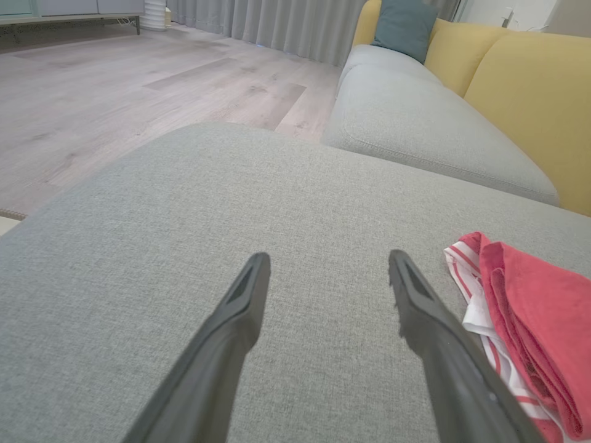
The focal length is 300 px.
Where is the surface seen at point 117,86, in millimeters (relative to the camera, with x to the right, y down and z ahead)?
(-879, -669, 1583)

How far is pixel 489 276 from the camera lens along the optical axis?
0.695ft

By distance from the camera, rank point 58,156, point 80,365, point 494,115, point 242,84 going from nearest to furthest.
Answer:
point 80,365
point 58,156
point 494,115
point 242,84

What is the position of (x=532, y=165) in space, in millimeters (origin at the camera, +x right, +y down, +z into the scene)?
(581, -139, 680)

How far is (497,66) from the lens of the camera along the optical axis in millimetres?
1186

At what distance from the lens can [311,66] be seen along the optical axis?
309.6cm

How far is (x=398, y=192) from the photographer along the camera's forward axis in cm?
36.3

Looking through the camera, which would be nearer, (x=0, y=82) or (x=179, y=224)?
(x=179, y=224)

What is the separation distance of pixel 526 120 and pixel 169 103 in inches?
59.17

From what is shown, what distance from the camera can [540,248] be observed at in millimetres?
305

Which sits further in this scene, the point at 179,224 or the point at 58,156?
the point at 58,156

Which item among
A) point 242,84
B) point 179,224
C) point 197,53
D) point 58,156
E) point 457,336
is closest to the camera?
point 457,336

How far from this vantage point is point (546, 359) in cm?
16.1

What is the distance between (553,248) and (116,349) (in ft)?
1.393

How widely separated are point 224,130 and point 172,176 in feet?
0.526

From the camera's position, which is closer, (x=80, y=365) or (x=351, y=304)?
(x=80, y=365)

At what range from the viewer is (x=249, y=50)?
3.131m

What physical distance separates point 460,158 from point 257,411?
649 millimetres

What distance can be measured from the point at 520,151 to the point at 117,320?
93.7 centimetres

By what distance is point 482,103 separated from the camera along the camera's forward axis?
48.34 inches

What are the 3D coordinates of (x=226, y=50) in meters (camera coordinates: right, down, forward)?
(-0.625, -1.576, 2.877)

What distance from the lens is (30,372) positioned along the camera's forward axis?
0.164m

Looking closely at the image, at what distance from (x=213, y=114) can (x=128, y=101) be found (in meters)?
0.370
